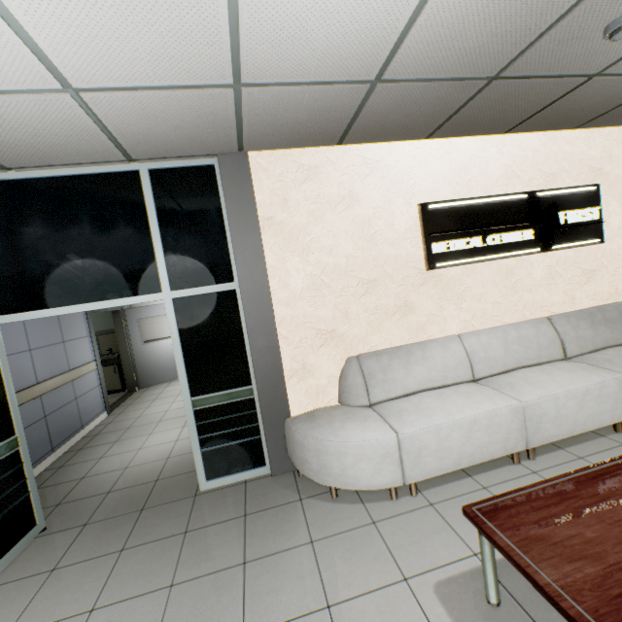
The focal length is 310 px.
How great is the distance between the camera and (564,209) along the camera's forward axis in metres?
3.79

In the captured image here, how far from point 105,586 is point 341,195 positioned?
3813 millimetres

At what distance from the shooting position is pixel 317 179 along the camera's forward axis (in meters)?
3.23

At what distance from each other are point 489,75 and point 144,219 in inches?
125

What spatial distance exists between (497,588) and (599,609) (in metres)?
0.68

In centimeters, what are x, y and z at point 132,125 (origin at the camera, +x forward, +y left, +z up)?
(235, 135, 140)

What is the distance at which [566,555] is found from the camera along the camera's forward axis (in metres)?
1.38

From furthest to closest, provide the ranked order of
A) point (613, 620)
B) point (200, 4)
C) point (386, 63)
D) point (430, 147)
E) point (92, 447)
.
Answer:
point (92, 447) → point (430, 147) → point (386, 63) → point (200, 4) → point (613, 620)

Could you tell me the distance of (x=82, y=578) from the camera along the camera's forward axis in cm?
232

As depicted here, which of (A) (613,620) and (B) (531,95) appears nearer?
(A) (613,620)

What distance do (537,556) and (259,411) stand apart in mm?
2434

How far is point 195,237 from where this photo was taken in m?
3.10

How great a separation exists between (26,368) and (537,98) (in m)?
6.74

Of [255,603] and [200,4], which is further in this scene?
[255,603]

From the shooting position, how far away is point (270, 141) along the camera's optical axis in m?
2.91

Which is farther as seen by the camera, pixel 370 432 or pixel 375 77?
pixel 370 432

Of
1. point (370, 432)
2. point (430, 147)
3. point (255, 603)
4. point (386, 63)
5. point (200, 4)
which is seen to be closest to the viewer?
point (200, 4)

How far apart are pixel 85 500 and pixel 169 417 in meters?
2.16

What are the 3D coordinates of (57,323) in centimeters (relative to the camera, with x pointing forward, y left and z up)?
(510, 415, -20)

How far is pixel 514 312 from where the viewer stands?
12.4ft

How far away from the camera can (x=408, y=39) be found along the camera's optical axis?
1.91m

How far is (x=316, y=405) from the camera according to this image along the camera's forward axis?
3338 millimetres

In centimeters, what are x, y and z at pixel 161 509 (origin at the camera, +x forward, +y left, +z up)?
(299, 143, -191)
